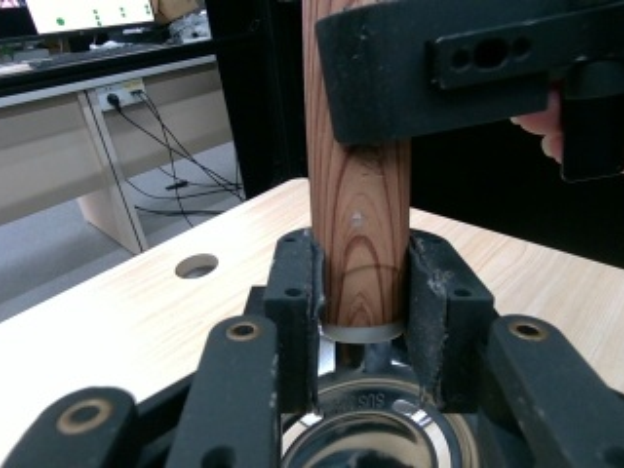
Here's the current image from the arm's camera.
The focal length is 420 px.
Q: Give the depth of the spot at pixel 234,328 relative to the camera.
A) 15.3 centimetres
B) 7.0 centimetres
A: B)
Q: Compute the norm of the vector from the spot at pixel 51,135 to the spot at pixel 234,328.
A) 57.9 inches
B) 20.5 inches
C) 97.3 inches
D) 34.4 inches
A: A)
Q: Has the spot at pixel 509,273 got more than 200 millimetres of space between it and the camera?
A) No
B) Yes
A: B)
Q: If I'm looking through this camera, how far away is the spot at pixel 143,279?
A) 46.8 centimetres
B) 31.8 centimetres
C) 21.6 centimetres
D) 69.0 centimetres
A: A)
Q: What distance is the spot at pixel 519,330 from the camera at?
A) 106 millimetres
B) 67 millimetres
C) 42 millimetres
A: B)
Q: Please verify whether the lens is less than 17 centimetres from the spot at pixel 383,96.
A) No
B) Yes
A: B)
